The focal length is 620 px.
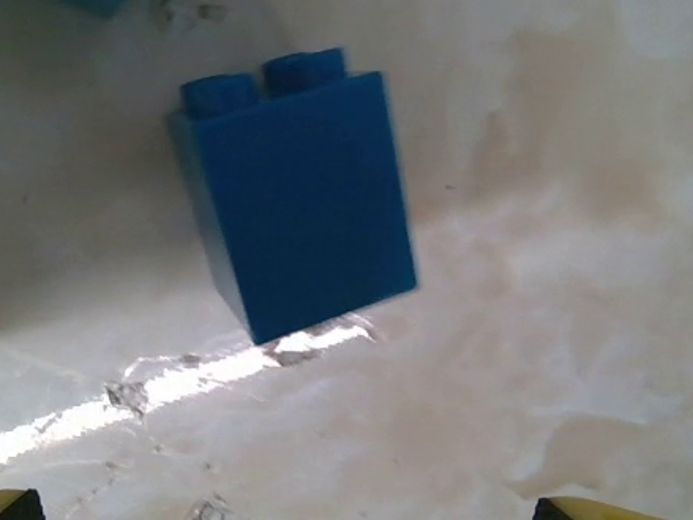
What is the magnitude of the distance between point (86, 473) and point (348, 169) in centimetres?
8.9

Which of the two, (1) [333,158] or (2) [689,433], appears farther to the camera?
(2) [689,433]

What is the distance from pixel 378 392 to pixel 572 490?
8.2cm

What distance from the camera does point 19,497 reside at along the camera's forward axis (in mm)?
81

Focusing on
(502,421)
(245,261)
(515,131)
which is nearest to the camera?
(245,261)

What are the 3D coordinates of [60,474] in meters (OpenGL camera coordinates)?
(-0.062, -0.047, -0.128)

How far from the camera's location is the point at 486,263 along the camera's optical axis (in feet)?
0.52

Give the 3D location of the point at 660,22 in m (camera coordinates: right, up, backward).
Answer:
(0.074, 0.056, -0.158)

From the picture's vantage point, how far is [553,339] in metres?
0.17

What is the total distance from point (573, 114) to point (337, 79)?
0.08 meters

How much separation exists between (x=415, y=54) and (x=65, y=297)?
88mm

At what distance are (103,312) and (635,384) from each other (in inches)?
6.04

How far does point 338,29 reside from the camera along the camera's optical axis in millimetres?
127

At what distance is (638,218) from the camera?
17.3 cm

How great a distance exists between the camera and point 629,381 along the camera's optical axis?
18.9cm

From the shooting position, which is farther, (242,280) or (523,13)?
(523,13)

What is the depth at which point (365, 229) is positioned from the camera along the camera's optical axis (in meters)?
0.11

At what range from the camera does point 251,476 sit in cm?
14.7

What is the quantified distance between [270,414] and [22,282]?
6.3 centimetres

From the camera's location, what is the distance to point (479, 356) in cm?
16.4

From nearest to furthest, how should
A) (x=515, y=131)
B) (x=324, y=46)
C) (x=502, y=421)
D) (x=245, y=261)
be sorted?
(x=245, y=261), (x=324, y=46), (x=515, y=131), (x=502, y=421)

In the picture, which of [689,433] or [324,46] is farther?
[689,433]

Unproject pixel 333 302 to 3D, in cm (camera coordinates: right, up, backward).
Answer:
(-0.2, -0.7, -10.7)
